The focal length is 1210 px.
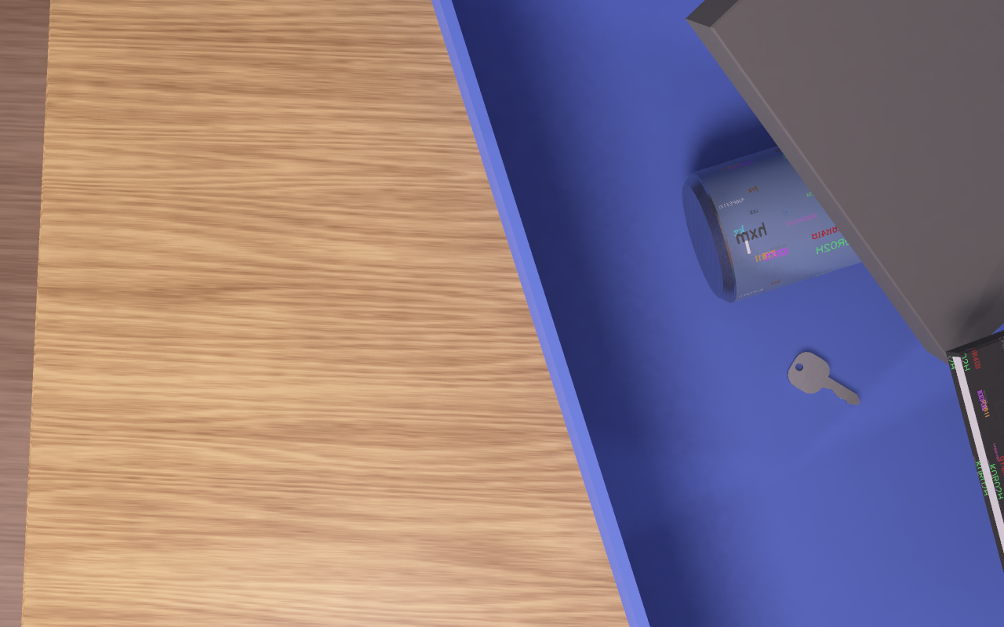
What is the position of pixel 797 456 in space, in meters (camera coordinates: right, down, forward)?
(0.151, 0.073, 0.620)

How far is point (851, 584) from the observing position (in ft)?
2.032

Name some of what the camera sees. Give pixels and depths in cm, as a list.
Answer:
- key [816, 377]: 61.8 cm

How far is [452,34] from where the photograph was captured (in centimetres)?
50.7

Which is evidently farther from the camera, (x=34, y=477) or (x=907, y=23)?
(x=34, y=477)

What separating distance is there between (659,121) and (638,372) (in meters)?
0.129

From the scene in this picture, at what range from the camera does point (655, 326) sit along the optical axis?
2.039ft

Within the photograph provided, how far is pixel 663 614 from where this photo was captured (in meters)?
0.619

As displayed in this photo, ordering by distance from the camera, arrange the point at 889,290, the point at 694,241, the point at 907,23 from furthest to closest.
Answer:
the point at 694,241, the point at 889,290, the point at 907,23

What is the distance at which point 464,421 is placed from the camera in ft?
2.046

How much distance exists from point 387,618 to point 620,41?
0.320 m

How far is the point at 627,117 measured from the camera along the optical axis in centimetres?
62.4

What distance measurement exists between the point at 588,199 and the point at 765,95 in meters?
0.155

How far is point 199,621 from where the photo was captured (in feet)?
2.040

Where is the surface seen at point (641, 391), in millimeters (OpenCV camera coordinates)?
(71, 40, 621)

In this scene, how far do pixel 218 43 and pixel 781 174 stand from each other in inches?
11.54

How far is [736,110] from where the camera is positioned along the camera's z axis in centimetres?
62.4
